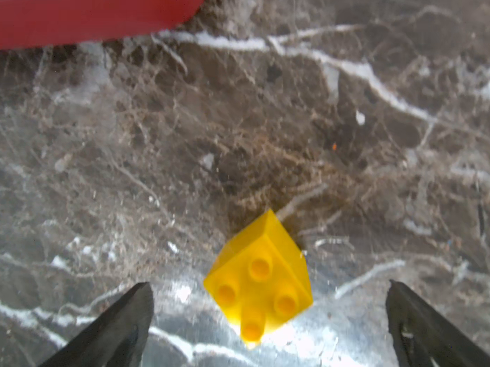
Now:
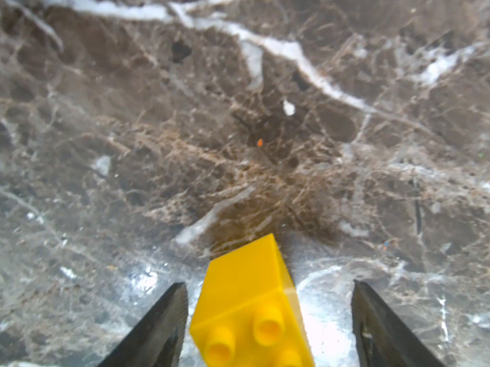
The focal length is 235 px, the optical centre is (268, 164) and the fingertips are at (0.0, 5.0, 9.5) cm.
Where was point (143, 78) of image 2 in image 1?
[243, 94]
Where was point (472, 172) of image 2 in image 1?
out of view
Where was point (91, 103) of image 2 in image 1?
[203, 113]
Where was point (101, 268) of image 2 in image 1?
[198, 245]
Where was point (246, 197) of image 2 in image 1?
[320, 193]
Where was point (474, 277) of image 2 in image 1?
out of view
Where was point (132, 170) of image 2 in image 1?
[230, 166]
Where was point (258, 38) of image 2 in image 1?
[336, 61]
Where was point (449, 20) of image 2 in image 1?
out of view
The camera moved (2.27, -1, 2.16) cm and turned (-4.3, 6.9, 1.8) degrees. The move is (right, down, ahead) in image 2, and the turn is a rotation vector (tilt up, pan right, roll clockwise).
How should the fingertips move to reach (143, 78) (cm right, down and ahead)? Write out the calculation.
Same point in image 1: (243, 94)
Lens distortion: small
Corrected for the turn = (243, 94) rotated by (4.3, -6.9, -1.8) degrees = (210, 74)
Parallax in x = 210 - 143 = 67 px
Pixels from centre = 210 - 268 = -58 px
Depth = (focal length × move right - pixels from centre × move ahead) / parallax = (235 × 2.27 - (-58) × 2.16) / 67 = (533.45 - (-125.28)) / 67 = 658.73 / 67 = 9.8 cm
Right of the camera ≈ -5.2 cm
Down from the camera ≈ -3.4 cm
Offset = (right, down, depth) - fingertips = (-5.2, -3.4, 9.8) - (0.0, 5.0, 9.5) = (-5.2, -8.4, 0.3) cm
Between the fingers? no
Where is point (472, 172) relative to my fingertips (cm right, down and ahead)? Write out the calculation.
Same point in image 1: out of view, so can't triangulate
Depth by eye ≈ 11.1 cm
Right of the camera = (x - centre x) × depth / focal length = (472 - 268) × 11.1 / 235 = 9.6 cm
Down from the camera = (y - centre y) × depth / focal length = (172 - 164) × 11.1 / 235 = 0.4 cm
Offset = (right, down, depth) - fingertips = (9.6, 0.4, 11.1) - (0.0, 5.0, 9.5) = (9.6, -4.6, 1.6) cm
Between the fingers? no
